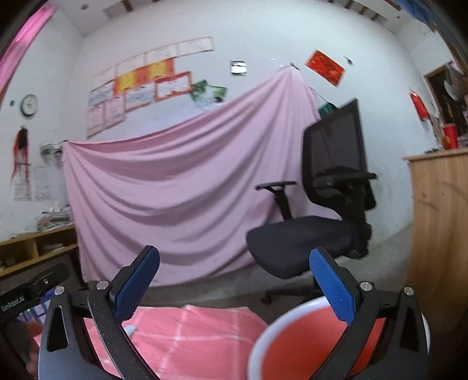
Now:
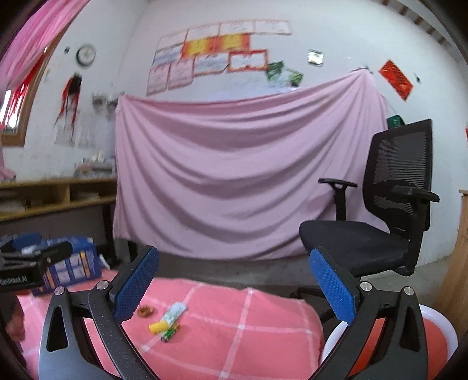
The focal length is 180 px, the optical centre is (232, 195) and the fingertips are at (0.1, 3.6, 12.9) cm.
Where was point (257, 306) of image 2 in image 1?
[191, 319]
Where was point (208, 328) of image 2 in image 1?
[151, 342]
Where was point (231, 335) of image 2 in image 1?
[167, 346]
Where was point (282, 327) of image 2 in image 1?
[210, 335]
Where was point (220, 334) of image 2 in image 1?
[160, 346]
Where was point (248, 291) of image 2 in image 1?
[186, 308]
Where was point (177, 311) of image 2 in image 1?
[129, 332]
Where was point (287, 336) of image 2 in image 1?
[214, 342]
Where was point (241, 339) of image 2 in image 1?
[175, 348]
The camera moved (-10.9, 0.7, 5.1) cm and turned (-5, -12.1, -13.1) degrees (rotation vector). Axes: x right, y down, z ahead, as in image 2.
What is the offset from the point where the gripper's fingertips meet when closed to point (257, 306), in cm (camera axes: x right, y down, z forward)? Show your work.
Match in image 1: (191, 319)
Lens distortion: too large to triangulate
Depth by eye: about 26.5 cm
Right of the camera: about 4.3 cm
Down from the camera: about 19.0 cm
Offset = (right, down, depth) - fingertips = (4.3, 19.0, 26.5) - (0.1, 3.6, 12.9) = (4.2, 15.4, 13.6) cm
If I closed now, would that point be between the fingertips? no
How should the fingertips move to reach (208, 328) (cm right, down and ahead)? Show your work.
Match in image 1: (151, 342)
Lens distortion: too large to triangulate
Depth by eye: about 21.1 cm
Right of the camera: about -3.4 cm
Down from the camera: about 19.6 cm
Offset = (right, down, depth) - fingertips = (-3.4, 19.6, 21.1) - (0.1, 3.6, 12.9) = (-3.5, 16.0, 8.2) cm
If I closed now, would that point be between the fingertips? no
